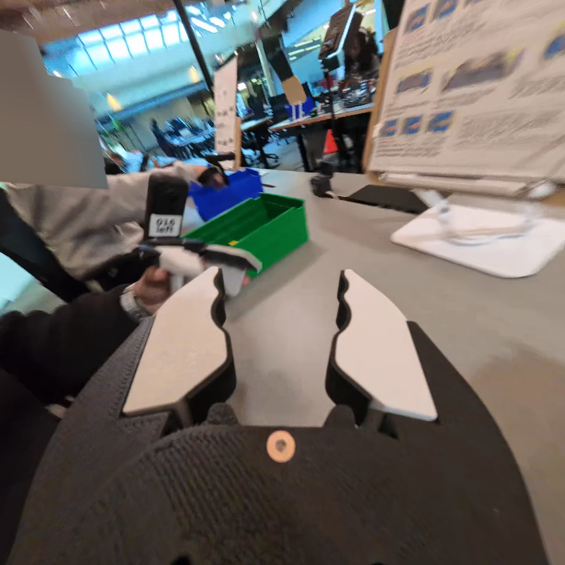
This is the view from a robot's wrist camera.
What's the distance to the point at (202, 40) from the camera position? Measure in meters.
It's about 4.902 meters away.

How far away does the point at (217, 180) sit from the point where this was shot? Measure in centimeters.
Looks like 90.7 centimeters.

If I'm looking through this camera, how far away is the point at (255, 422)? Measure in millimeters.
Its depth is about 301 millimeters.

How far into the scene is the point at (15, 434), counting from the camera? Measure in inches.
Close to 10.3 inches.

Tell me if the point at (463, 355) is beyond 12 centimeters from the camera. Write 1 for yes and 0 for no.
1

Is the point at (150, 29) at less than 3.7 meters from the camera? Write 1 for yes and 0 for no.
0

